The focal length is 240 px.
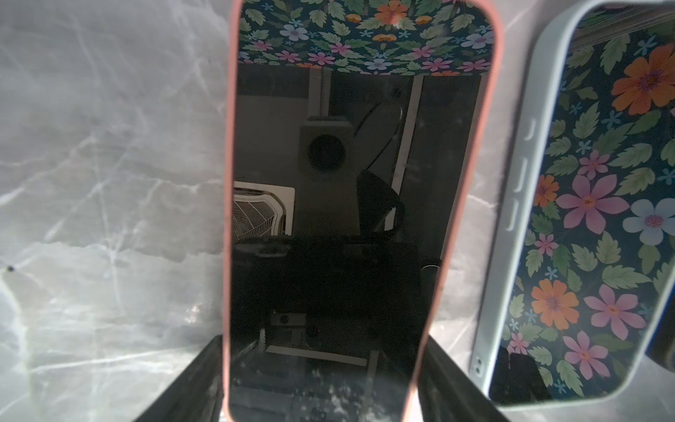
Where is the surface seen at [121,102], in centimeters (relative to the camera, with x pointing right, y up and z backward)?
(-6.3, 3.2, -7.3)

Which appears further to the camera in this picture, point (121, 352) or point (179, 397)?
point (121, 352)

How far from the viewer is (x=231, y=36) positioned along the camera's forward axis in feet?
0.227

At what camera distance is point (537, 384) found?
0.106 metres

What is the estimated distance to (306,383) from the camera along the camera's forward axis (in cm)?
8.8

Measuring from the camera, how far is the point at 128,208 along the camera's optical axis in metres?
0.080

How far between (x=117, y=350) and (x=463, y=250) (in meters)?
0.145

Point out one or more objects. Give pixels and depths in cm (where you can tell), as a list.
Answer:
- dark screen (329, 183)
- pink phone case (227, 183): 7.7 cm

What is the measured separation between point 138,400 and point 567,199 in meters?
0.187

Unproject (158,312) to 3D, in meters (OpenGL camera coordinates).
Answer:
(-0.064, -0.036, -0.091)

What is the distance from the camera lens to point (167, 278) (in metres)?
0.088

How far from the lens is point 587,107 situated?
0.076m

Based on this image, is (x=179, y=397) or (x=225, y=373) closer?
(x=179, y=397)

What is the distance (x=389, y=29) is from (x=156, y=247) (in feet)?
0.327

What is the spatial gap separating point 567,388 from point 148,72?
204 millimetres

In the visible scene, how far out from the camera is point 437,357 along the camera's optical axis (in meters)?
0.080

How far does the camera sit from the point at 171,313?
92mm
